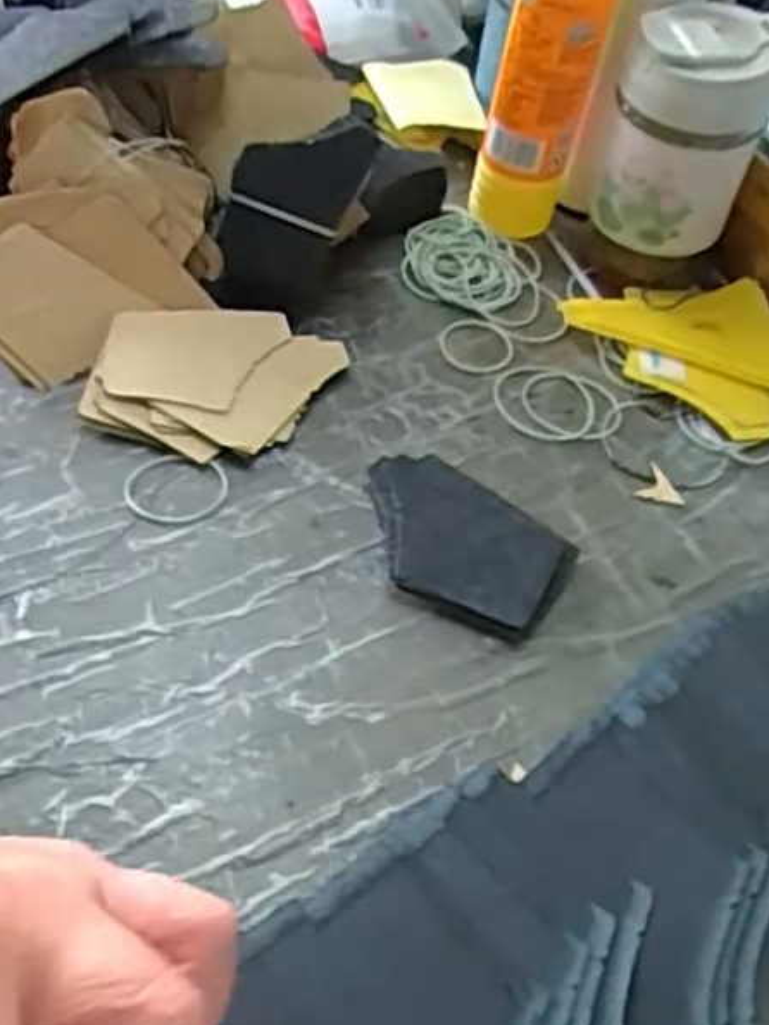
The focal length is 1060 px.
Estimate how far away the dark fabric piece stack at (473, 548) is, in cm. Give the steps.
Opposite edges: (368, 470), (563, 588)
Physical span ≈ 10.6 cm
Apparent span = √((563 - 368)² + (588 - 470)²) = 228 px
Depth = focal length · physical span / apparent span = 1060 · 10.6 / 228 = 49.3 cm
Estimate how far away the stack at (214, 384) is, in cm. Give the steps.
Opposite edges: (90, 369), (346, 367)
Physical span ≈ 13.2 cm
Apparent span = √((346 - 90)² + (369 - 367)²) = 256 px
Depth = focal length · physical span / apparent span = 1060 · 13.2 / 256 = 54.7 cm
